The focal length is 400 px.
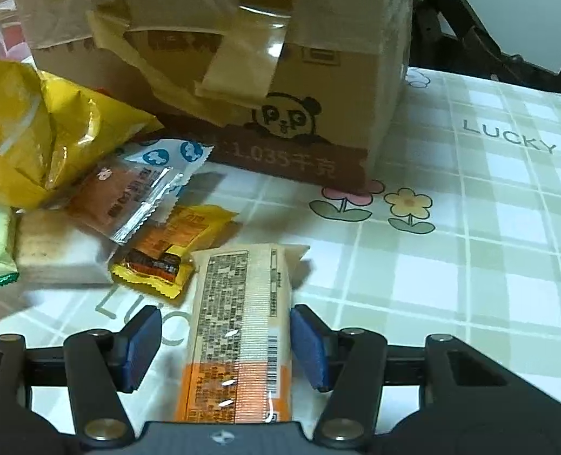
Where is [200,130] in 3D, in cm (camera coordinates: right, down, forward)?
(-5.4, -6.7, 26.8)

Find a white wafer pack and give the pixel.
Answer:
(58, 248)

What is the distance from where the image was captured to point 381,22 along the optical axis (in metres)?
0.173

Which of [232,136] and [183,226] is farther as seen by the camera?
[232,136]

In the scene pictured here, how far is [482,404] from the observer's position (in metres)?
0.061

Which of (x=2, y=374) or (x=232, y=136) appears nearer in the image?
(x=2, y=374)

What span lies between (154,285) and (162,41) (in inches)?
5.69

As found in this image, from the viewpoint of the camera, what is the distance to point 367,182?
249 mm

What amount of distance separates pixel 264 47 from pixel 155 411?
0.173 metres

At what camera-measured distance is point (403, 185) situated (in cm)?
25.9

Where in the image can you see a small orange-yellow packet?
(172, 253)

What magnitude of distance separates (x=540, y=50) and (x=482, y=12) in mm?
205

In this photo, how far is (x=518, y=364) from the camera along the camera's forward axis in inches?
6.37

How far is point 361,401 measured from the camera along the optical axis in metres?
0.067

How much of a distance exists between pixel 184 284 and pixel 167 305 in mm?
14

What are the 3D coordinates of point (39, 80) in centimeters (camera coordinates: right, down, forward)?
(-12.0, -7.5, 16.8)

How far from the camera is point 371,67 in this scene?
19.1cm

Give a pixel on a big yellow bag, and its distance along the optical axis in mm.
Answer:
(31, 135), 174 mm

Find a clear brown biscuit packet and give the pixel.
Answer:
(139, 194)

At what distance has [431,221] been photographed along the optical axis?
0.235m

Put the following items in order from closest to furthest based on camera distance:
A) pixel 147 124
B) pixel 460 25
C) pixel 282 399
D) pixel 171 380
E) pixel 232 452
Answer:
1. pixel 232 452
2. pixel 282 399
3. pixel 171 380
4. pixel 147 124
5. pixel 460 25
